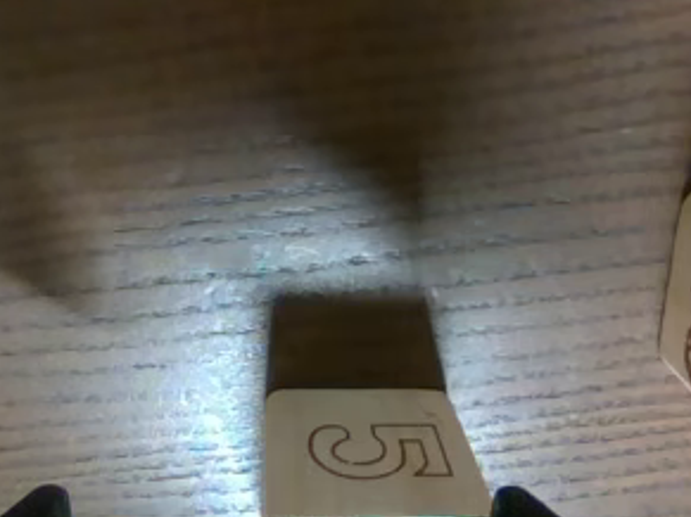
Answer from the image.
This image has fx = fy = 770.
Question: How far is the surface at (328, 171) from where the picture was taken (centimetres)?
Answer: 11.1

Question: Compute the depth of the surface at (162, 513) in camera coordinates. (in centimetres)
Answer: 13.2

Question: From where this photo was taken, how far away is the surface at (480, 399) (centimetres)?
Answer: 12.9

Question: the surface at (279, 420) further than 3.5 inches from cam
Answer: Yes

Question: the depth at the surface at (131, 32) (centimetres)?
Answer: 10.1

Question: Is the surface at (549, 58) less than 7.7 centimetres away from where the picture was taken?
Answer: No

